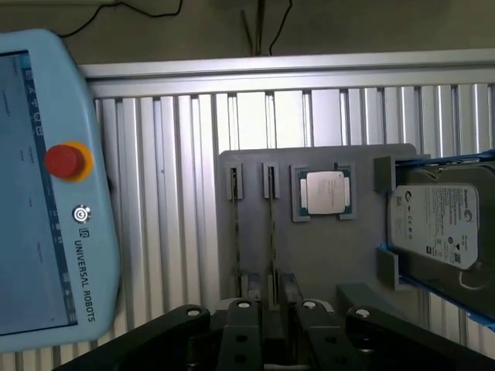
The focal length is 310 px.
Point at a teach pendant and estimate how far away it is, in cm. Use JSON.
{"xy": [54, 194], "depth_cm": 27.9}
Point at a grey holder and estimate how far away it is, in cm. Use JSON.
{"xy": [324, 256], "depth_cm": 31.6}
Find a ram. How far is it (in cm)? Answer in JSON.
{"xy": [272, 232], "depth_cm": 31.2}
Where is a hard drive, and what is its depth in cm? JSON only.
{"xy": [442, 224], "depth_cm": 22.9}
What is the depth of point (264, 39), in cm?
114.2
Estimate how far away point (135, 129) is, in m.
0.321
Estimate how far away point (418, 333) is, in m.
0.087
